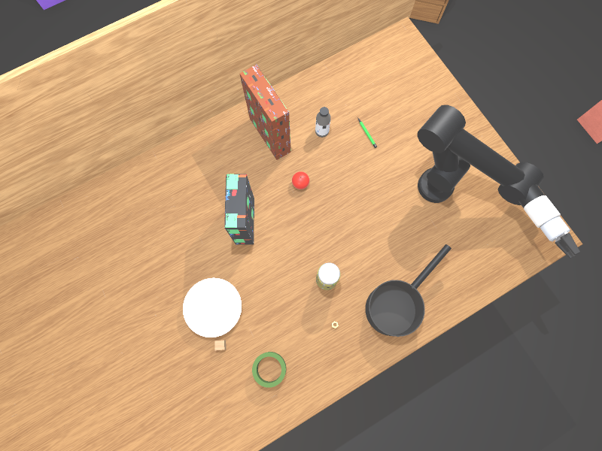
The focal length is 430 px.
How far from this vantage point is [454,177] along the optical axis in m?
1.333

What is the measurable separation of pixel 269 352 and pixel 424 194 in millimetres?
732

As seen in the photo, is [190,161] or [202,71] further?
[190,161]

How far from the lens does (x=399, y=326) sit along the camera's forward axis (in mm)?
1394

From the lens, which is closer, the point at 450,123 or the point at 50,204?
the point at 450,123

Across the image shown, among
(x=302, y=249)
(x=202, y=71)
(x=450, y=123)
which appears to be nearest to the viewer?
(x=450, y=123)

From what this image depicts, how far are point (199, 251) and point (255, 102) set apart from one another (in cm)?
52.2

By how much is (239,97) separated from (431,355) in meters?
1.619

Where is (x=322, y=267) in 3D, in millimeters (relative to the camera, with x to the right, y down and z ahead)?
(64, 126, 1306)

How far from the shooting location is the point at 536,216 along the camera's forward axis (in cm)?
129.7

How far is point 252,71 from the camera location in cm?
131.2

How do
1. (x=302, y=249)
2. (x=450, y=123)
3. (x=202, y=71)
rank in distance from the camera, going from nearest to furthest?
1. (x=450, y=123)
2. (x=202, y=71)
3. (x=302, y=249)

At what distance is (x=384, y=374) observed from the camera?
7.367ft

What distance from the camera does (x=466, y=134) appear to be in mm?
1226

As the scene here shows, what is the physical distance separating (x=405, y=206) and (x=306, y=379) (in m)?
0.663

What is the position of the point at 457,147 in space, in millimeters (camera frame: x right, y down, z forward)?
(443, -221, 1233)

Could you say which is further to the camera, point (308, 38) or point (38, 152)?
point (308, 38)

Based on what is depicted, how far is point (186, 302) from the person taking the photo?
1.385m

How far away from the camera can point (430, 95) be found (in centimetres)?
161.0

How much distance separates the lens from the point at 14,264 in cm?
144.6

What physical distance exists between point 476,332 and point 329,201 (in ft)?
4.334

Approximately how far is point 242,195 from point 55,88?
1.790 feet

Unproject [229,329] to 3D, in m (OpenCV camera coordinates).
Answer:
(-0.225, 0.326, 1.360)
